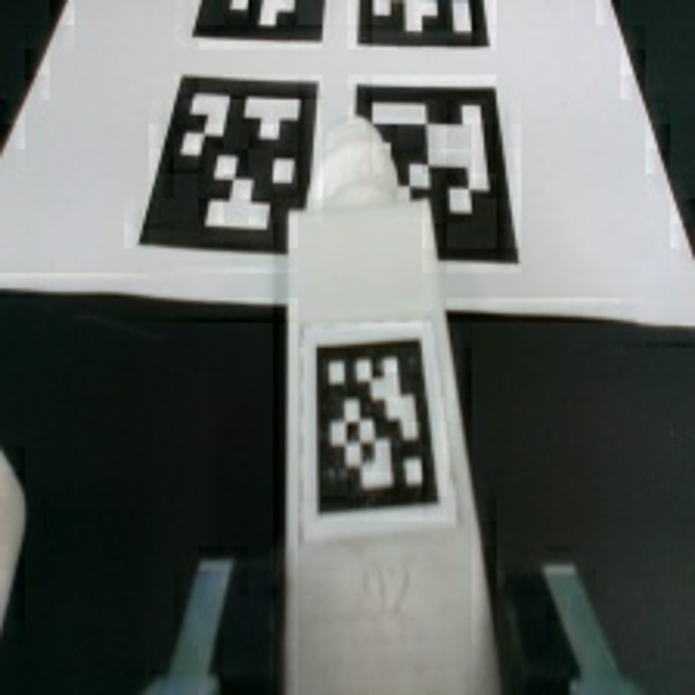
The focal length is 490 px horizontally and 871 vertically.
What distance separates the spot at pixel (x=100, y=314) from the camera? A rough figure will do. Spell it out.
One hundred thirty-two millimetres

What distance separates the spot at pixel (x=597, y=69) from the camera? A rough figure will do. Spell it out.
One hundred seventy-six millimetres

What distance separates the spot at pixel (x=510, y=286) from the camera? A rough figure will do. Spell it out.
One hundred thirty-six millimetres

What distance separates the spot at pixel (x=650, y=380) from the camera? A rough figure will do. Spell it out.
One hundred twenty-four millimetres

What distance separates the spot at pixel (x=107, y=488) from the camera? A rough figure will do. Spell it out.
One hundred twelve millimetres

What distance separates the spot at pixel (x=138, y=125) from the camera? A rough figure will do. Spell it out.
One hundred sixty-three millimetres

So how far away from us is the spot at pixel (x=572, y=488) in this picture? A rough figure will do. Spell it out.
One hundred thirteen millimetres

